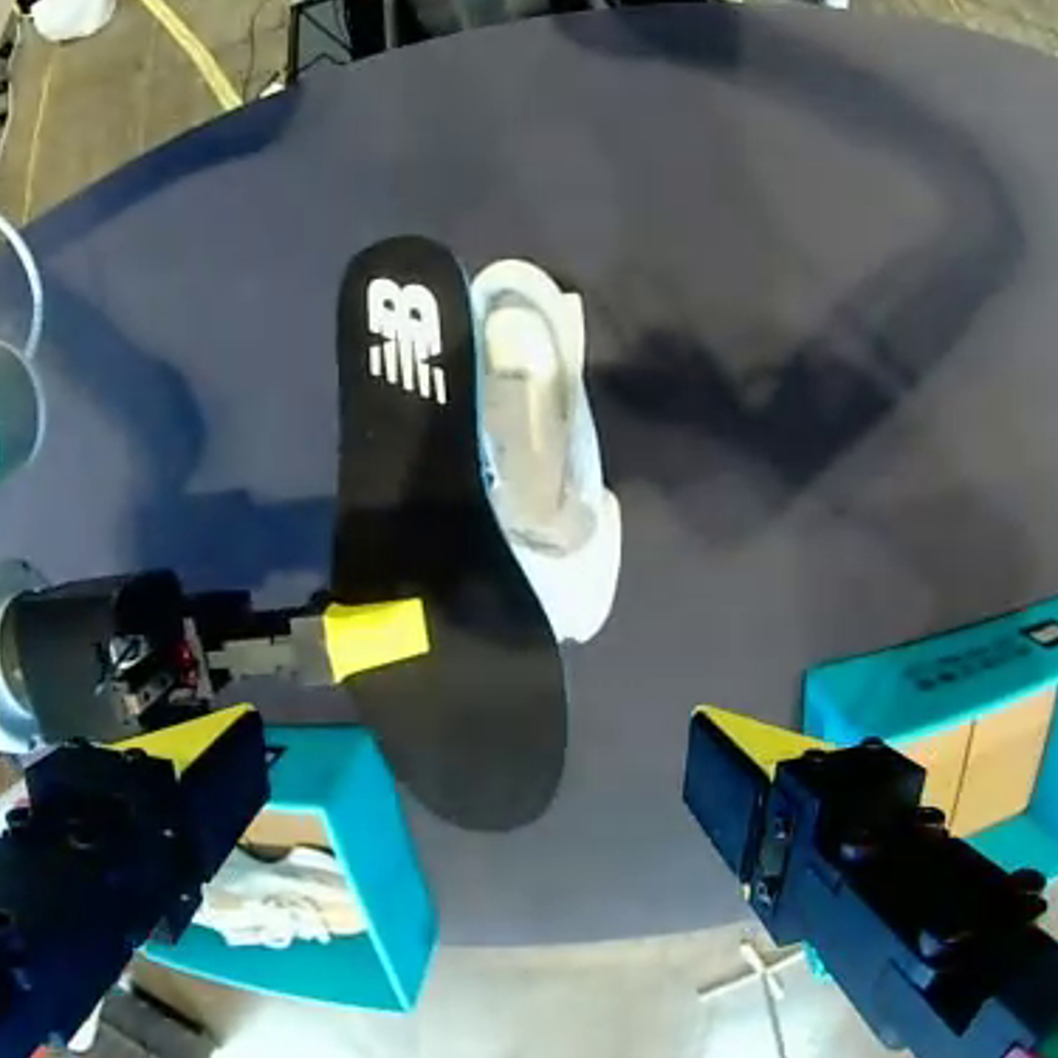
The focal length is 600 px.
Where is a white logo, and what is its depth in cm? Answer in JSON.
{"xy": [402, 308], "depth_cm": 24.1}
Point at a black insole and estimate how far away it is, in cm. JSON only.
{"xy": [469, 718], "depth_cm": 22.9}
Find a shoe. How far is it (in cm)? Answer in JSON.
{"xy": [557, 512], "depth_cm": 39.2}
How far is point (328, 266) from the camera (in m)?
0.496
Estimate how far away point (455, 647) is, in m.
0.229
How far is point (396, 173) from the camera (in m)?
0.476
